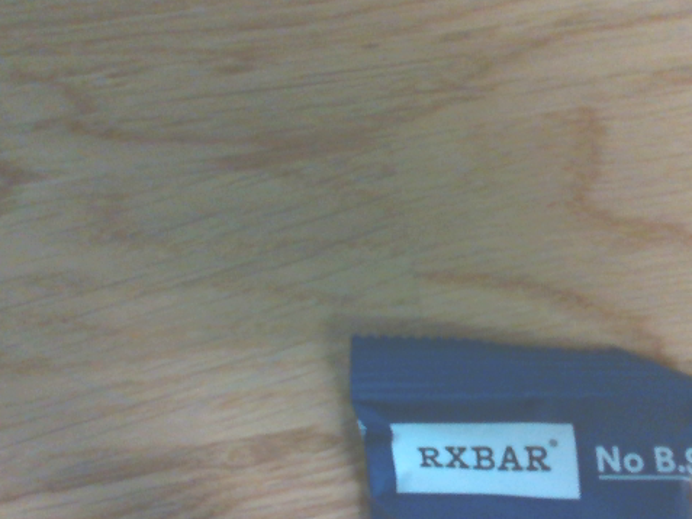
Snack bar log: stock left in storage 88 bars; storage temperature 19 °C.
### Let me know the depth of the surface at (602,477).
~0.167m

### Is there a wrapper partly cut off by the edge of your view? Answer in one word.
Yes

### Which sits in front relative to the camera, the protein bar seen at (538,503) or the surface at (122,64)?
The protein bar seen at (538,503)

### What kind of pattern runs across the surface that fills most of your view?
Wavy wood grain

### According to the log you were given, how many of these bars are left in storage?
There are 88 bars left in storage.

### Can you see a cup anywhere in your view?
No, there's no cup.

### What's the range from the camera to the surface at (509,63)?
~0.190m

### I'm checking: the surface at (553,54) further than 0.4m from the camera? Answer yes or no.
No

